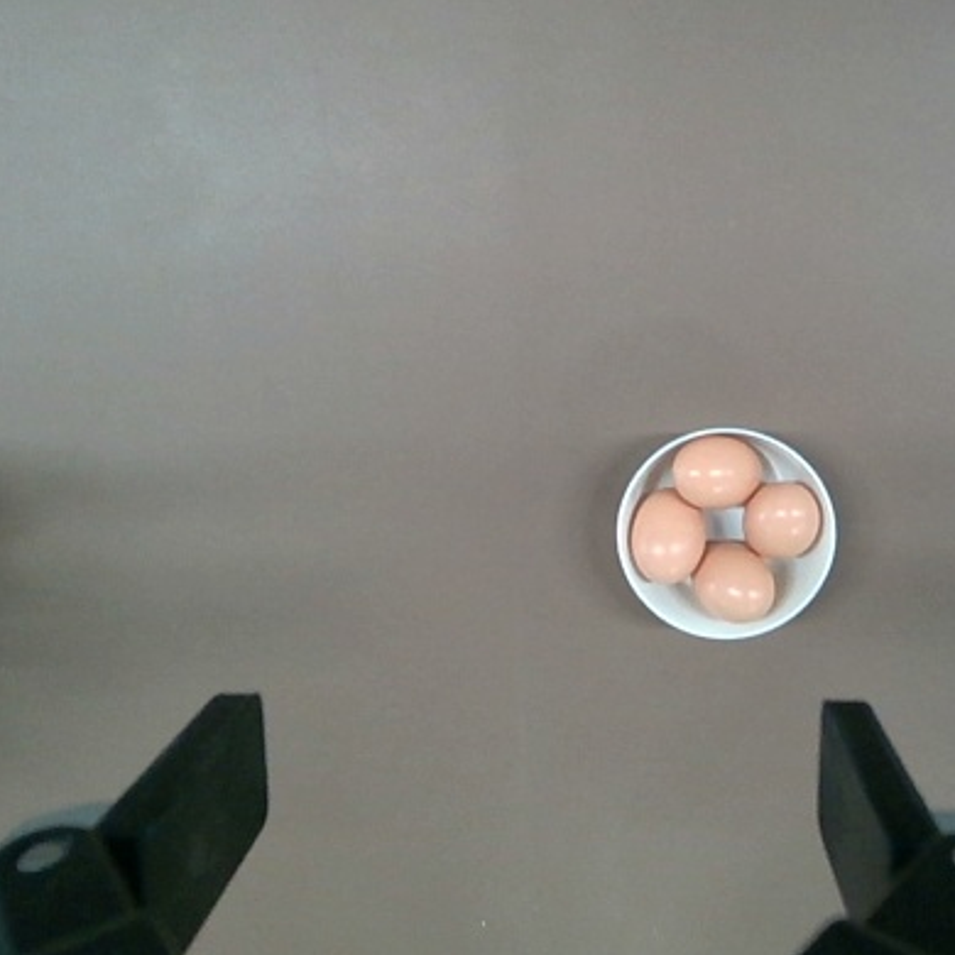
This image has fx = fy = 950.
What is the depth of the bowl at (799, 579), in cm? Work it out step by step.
Real span: about 12.1 cm
Opposite edges: (618, 533), (836, 533)
Apparent span = 836 - 618 = 218 px
Depth = focal length * real span / apparent span = 950 * 12.1 / 218 = 52.7 cm
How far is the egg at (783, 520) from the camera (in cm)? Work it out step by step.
Real span: about 4.1 cm
Opposite edges: (745, 520), (821, 520)
Apparent span = 821 - 745 = 76 px
Depth = focal length * real span / apparent span = 950 * 4.1 / 76 = 51.2 cm
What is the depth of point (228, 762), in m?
0.136
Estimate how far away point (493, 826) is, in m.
0.600
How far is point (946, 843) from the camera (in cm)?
10.8
